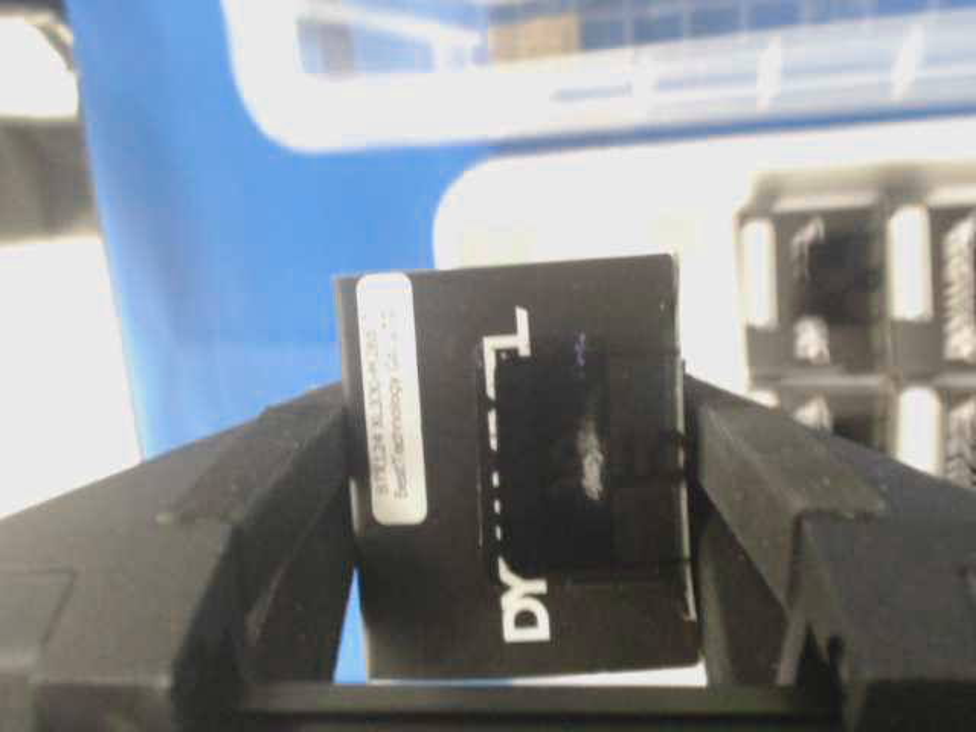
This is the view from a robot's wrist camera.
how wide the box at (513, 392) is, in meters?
0.044
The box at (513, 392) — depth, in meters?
0.132
